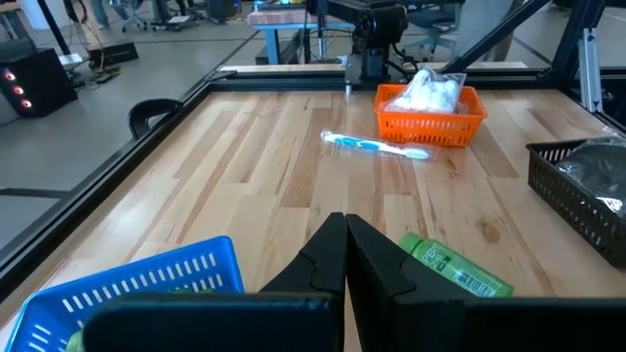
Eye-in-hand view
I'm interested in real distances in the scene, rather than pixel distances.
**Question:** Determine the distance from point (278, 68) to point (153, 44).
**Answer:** Around 514.2 centimeters.

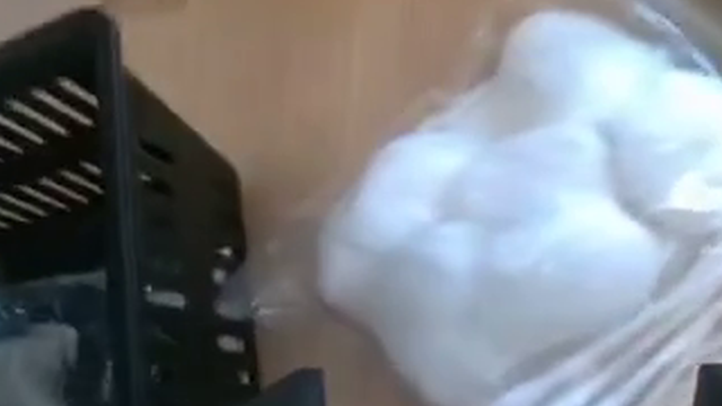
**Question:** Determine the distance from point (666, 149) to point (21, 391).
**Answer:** Around 11.7 centimeters.

